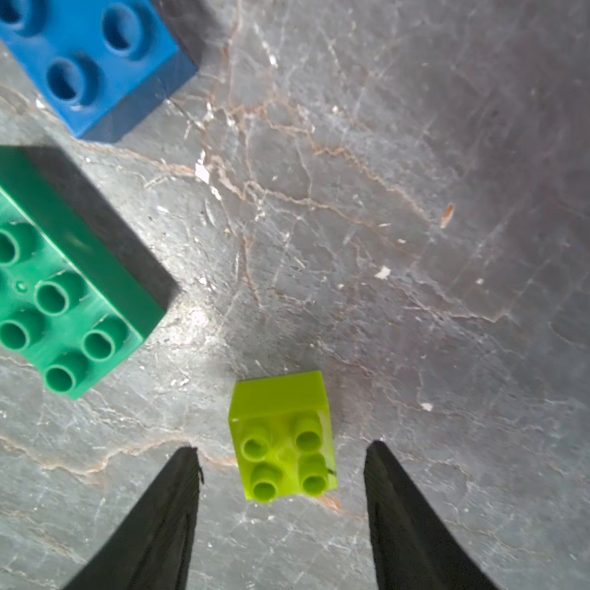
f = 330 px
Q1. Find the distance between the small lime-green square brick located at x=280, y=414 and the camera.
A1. 10.0 cm.

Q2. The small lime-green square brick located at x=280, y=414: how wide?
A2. 3.0 cm.

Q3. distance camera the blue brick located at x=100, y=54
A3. 7.4 cm.

